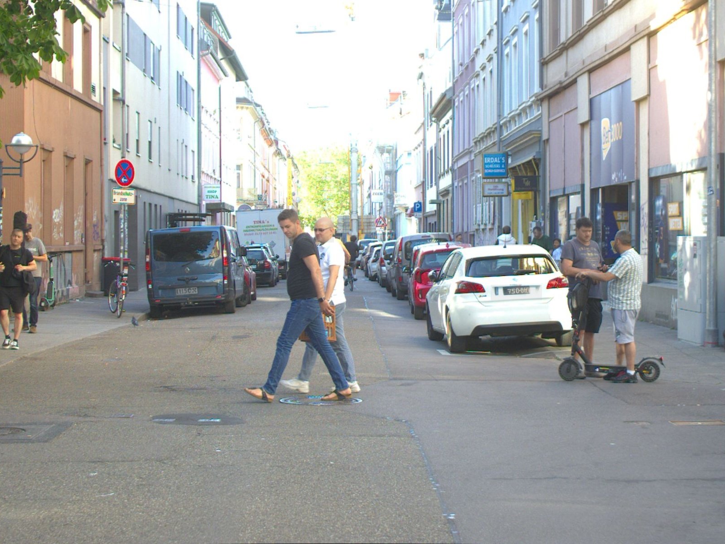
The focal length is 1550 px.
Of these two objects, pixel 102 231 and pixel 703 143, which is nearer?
pixel 703 143

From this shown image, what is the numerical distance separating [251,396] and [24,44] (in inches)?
298

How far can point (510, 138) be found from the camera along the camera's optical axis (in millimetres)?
50999

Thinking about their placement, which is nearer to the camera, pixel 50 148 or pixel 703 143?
pixel 703 143

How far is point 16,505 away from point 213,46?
66.5 meters

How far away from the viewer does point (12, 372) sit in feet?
58.1

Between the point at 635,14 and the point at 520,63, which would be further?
the point at 520,63

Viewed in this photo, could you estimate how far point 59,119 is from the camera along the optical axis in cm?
3429

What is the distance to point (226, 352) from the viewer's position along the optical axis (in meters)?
21.1

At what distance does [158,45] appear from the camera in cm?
5258

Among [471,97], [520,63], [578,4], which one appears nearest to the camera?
[578,4]

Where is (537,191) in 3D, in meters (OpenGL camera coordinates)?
(4.76, 2.19, -42.35)

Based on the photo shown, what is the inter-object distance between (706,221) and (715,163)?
133cm

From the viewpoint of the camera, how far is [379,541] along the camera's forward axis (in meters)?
7.93

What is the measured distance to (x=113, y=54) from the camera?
42459mm

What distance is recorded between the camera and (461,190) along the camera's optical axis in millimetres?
73009

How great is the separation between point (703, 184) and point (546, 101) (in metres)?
18.0

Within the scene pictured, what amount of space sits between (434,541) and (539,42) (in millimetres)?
36674

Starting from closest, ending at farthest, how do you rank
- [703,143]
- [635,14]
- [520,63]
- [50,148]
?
[703,143] < [635,14] < [50,148] < [520,63]

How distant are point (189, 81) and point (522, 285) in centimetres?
4333

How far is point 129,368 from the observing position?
18644mm

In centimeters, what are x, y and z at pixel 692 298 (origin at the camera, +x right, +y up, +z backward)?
(470, -37, -2218)

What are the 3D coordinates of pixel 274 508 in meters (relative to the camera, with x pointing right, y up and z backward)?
(-0.50, -1.34, -8.84)
